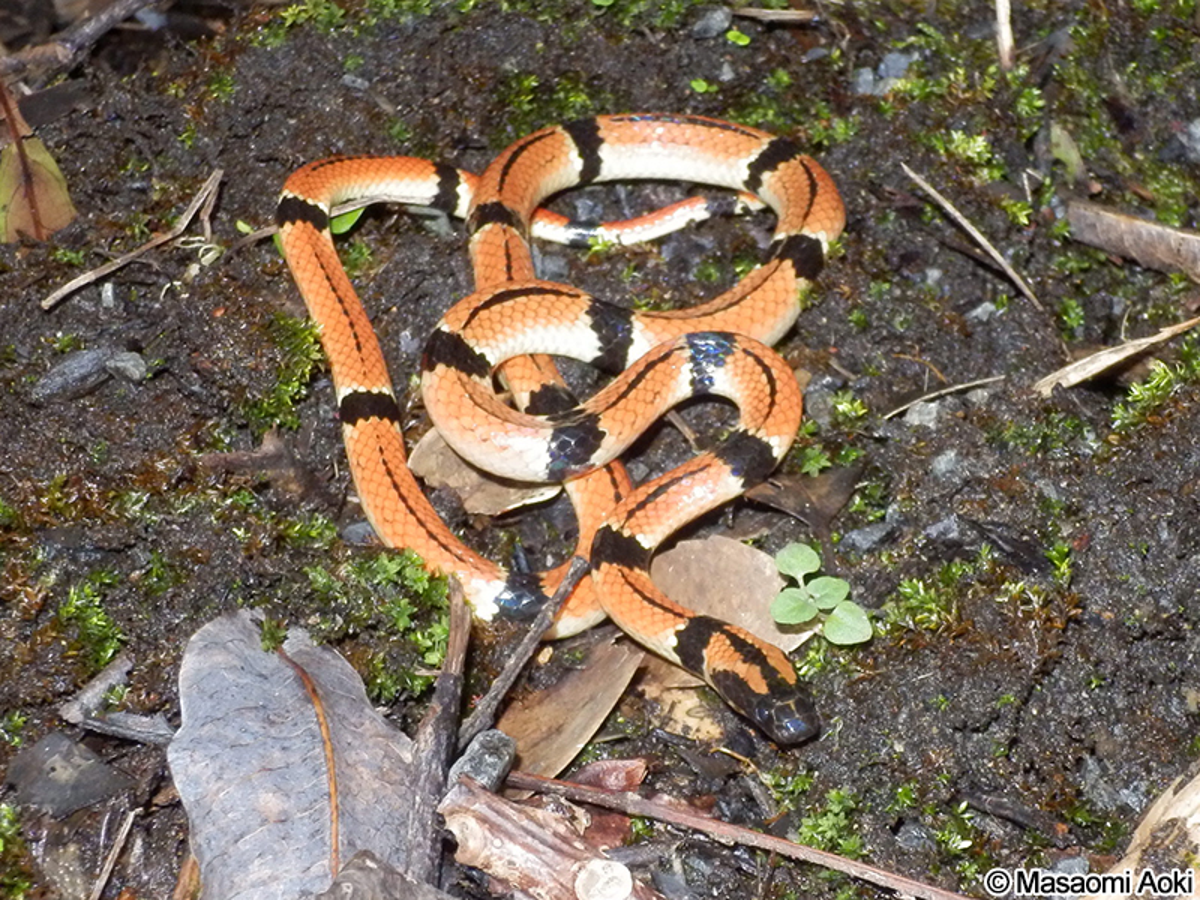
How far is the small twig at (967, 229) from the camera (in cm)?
41.7
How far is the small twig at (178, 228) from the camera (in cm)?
41.7
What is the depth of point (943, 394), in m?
0.402
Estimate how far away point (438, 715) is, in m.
0.366
